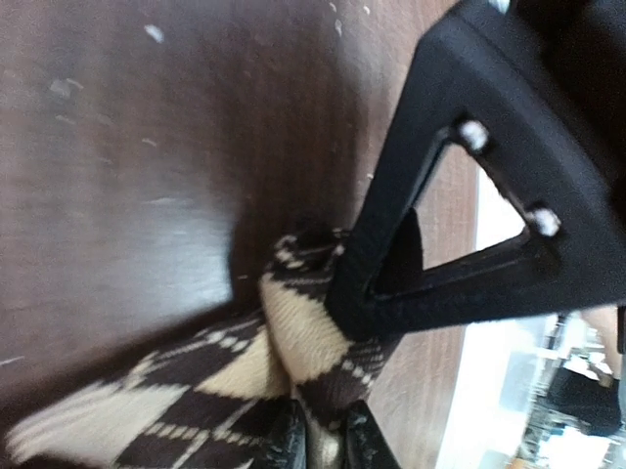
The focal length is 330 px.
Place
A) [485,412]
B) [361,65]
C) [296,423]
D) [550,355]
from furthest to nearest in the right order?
[550,355]
[485,412]
[361,65]
[296,423]

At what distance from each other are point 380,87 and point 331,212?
59 millimetres

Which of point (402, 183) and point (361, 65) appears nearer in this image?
point (402, 183)

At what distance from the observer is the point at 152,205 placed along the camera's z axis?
7.1 centimetres

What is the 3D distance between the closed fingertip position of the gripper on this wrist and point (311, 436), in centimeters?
2.1

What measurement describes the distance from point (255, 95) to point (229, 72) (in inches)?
0.41

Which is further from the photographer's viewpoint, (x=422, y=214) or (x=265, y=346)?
(x=422, y=214)

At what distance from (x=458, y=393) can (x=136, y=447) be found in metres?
0.228

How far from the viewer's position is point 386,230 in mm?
73

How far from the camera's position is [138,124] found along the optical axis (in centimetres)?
6.6

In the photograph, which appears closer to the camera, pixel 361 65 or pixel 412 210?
pixel 412 210

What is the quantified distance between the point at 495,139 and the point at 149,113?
0.245 ft

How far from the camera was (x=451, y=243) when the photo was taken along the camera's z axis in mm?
179

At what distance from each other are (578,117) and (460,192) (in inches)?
5.81

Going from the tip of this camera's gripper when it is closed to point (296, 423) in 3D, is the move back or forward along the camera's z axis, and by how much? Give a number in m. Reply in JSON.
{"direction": "back", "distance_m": 0.019}

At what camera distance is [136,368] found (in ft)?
0.223

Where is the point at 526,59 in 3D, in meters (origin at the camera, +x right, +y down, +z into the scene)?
(0.034, -0.031, 0.041)

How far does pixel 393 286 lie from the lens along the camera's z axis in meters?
0.085

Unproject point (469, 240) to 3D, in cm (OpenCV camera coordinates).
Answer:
(9.4, -0.2, 19.7)

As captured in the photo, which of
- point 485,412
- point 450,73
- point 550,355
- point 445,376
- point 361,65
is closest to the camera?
point 450,73

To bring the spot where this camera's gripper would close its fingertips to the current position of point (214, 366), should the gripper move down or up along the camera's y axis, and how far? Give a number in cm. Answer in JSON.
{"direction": "up", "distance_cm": 2.0}

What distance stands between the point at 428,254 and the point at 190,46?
0.139 m

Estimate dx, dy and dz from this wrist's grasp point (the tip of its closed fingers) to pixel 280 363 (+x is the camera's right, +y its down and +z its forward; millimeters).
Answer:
(-13, -17, 0)

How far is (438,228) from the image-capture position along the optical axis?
167mm

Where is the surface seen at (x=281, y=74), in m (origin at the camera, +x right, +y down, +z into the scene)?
(-0.012, -0.052, 0.091)

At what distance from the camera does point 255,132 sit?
0.088m

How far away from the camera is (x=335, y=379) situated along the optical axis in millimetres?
83
